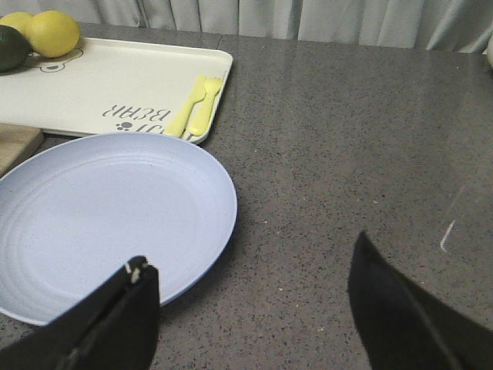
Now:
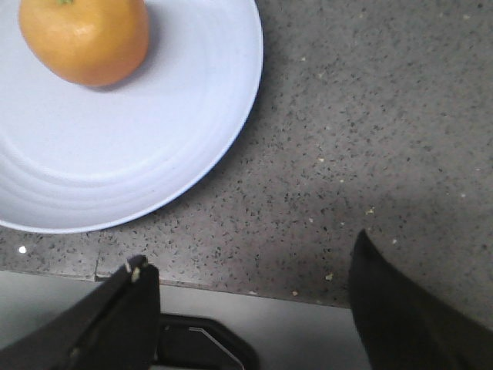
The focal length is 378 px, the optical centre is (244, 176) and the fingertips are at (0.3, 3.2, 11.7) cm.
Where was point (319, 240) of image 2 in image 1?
[281, 353]
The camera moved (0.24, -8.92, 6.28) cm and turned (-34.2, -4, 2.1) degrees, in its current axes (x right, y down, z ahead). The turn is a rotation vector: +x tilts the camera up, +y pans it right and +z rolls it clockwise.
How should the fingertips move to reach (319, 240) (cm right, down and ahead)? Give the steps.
Match in image 1: (281, 353)
Lens distortion: small
Corrected for the turn = (281, 353) rotated by (34.2, 4, -2.1) degrees = (306, 114)
Shift in y = 114 - 240 = -126 px
Pixels from centre = 114 - 176 = -62 px
Depth = (focal length * move down - pixels from centre * move ahead) / shift = (378 * (-8.92) - (-62) * 6.28) / (-126) = (-3371.76 - (-389.36)) / (-126) = -2982.4 / (-126) = 23.7 cm
Right of the camera = (x - centre x) * depth / focal length = (319 - 244) * 23.7 / 378 = 4.7 cm
Down from the camera = (y - centre y) * depth / focal length = (240 - 176) * 23.7 / 378 = 4.0 cm
From the fingertips = (right, down, depth) - fingertips = (4.7, 4.0, 23.7) - (0.3, 3.2, 11.7) = (4.4, 0.8, 12.0) cm
Would the fingertips close on that exact spot? no
